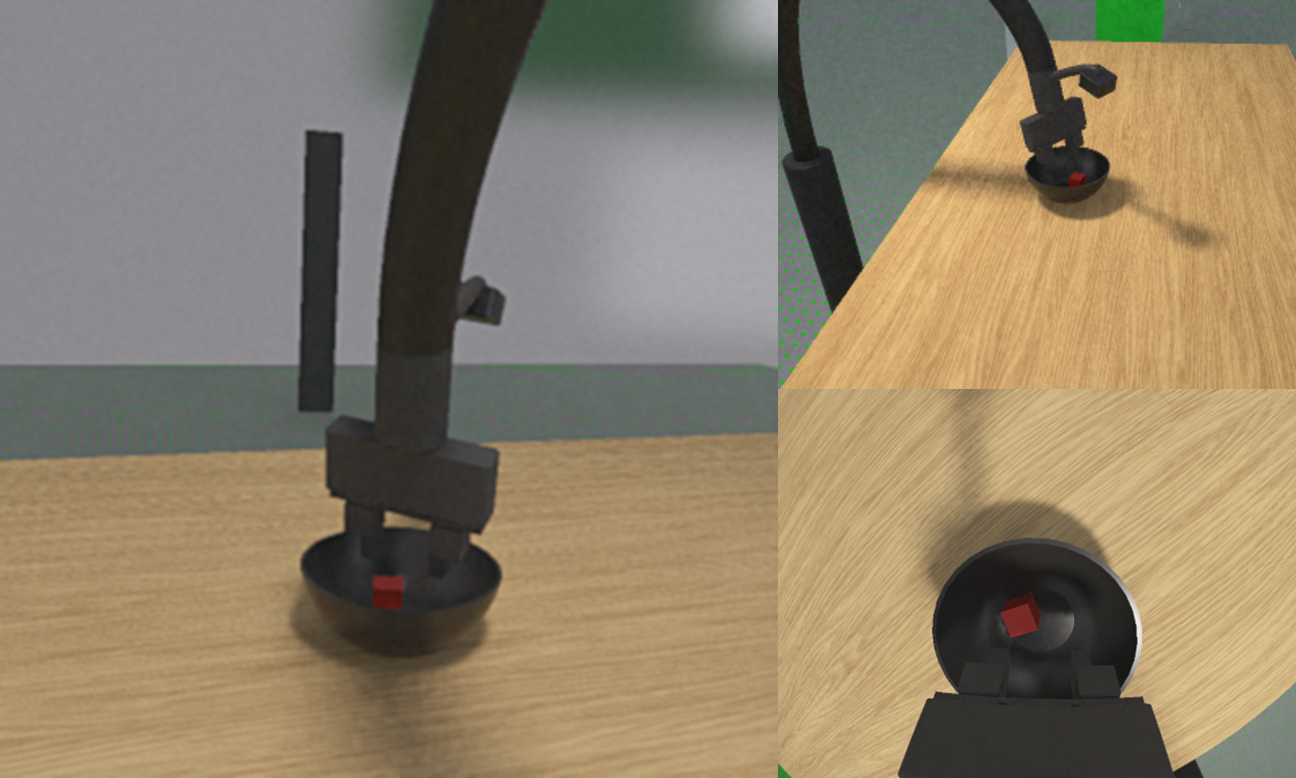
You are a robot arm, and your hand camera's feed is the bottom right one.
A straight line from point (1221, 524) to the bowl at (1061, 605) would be 0.150 meters long.
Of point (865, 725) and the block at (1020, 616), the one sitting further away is point (865, 725).
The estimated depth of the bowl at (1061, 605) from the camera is 0.218 meters.
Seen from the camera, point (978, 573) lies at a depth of 0.191 meters.
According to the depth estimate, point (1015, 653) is 0.230 meters from the camera.
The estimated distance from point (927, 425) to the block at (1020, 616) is 0.173 meters.
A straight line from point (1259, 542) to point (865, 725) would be 0.478 meters long.
